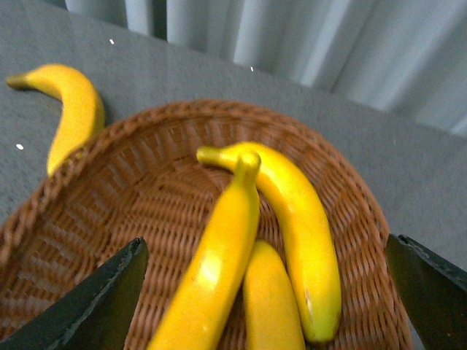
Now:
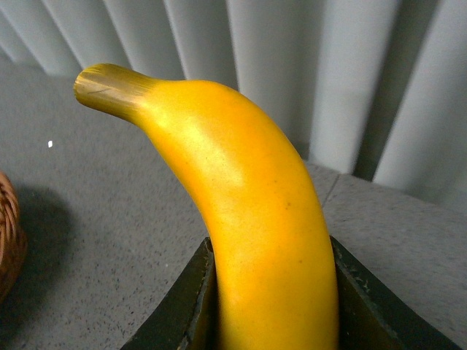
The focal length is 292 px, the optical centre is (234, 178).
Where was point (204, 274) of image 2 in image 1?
on the gripper
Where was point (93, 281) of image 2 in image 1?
out of view
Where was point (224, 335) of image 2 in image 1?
moved
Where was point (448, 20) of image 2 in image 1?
out of view
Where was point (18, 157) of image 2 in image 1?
out of view
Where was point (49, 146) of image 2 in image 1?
out of view
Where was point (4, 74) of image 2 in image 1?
out of view
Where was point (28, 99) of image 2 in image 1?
out of view
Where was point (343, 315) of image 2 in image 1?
on the gripper
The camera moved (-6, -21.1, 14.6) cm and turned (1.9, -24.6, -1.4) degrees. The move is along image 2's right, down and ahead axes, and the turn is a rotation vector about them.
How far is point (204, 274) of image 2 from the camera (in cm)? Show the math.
Same point in image 1: it moves with the camera, so can't triangulate
Estimated depth: about 8.0 cm
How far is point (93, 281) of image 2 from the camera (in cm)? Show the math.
Same point in image 1: out of view, so can't triangulate
Estimated depth: about 29.7 cm
